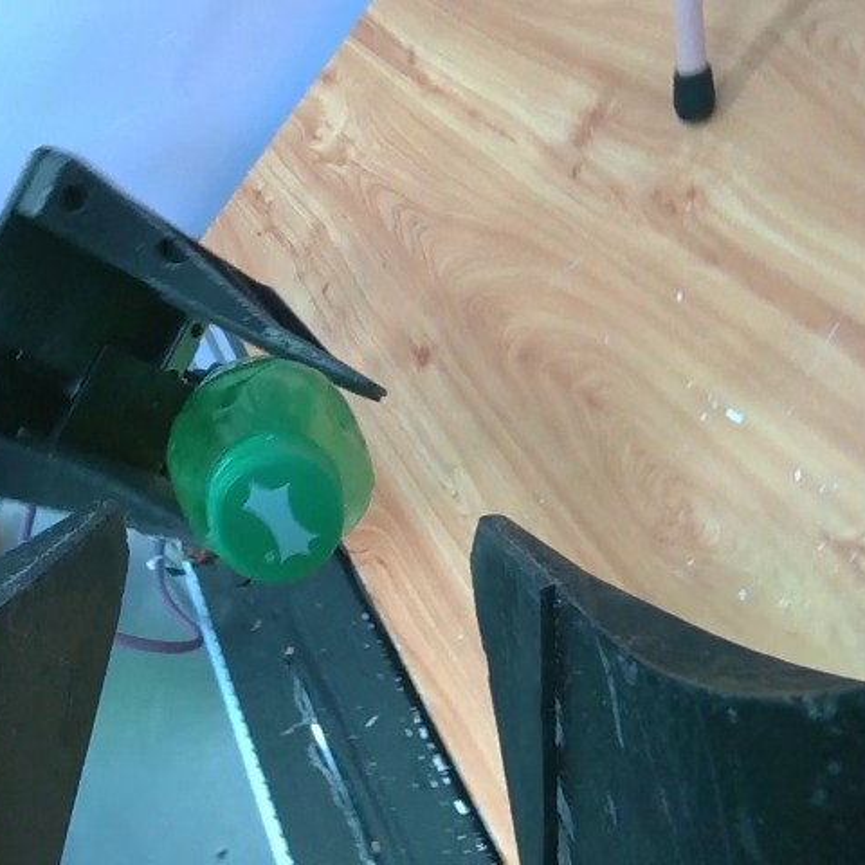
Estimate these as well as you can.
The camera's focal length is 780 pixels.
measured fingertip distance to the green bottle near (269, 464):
2 centimeters
